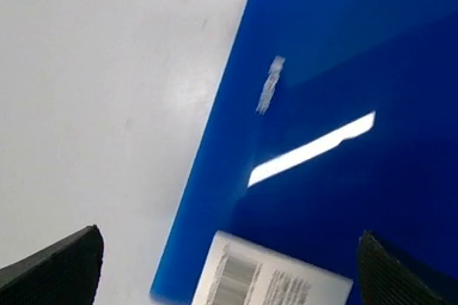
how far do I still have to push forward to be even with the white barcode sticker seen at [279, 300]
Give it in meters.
Approx. 0.019 meters.

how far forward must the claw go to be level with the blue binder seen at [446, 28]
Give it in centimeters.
Approx. 10.8 centimeters.

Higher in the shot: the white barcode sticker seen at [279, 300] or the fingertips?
The fingertips.

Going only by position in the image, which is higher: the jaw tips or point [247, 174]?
Point [247, 174].

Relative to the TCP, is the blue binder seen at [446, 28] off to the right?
Yep.

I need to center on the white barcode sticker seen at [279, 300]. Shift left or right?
Right.

